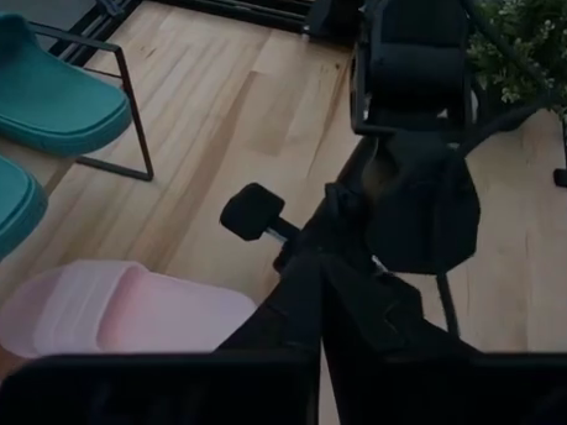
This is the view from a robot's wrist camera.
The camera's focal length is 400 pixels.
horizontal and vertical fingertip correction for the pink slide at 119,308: left 18 cm, down 19 cm
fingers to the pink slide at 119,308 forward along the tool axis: 26 cm
